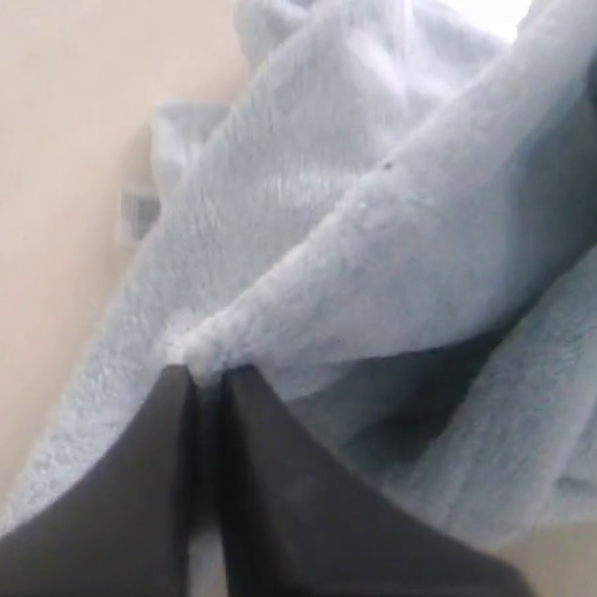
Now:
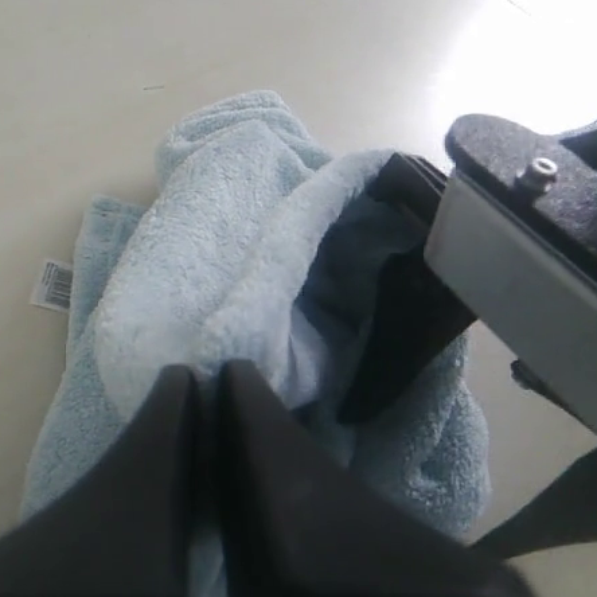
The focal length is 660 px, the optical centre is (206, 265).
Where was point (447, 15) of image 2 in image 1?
out of view
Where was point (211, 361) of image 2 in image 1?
moved
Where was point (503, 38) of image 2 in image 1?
out of view
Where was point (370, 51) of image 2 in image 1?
out of view
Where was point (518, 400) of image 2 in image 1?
out of view
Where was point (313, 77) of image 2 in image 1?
out of view
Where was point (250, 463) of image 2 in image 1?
on the gripper
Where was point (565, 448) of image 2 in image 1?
out of view
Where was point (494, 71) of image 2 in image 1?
out of view
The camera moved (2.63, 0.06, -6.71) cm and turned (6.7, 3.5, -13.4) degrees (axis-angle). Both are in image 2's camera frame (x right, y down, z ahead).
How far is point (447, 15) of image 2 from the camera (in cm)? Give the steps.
In image 1: out of view, so can't triangulate
Estimated depth ≈ 63.4 cm
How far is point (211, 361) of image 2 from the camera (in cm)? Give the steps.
In image 1: it moved, so can't triangulate
Estimated depth ≈ 12.9 cm
